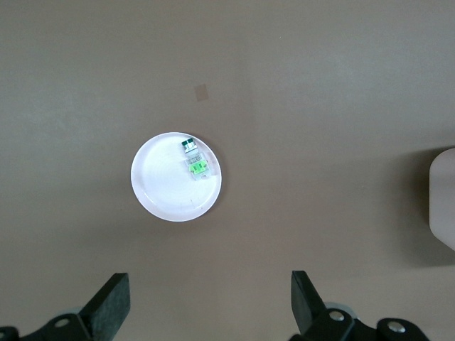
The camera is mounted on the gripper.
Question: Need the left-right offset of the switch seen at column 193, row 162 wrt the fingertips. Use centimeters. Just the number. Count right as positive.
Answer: -6.1

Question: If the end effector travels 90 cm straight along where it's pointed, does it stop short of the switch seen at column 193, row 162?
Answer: No.

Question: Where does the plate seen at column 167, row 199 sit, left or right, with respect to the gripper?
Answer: left

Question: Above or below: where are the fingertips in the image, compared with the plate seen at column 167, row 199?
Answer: Below.

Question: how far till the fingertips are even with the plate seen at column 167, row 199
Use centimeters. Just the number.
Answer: 41.8

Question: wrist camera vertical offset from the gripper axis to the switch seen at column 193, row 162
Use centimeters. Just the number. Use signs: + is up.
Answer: 5.1

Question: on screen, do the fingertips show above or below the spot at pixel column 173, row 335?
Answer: Above.

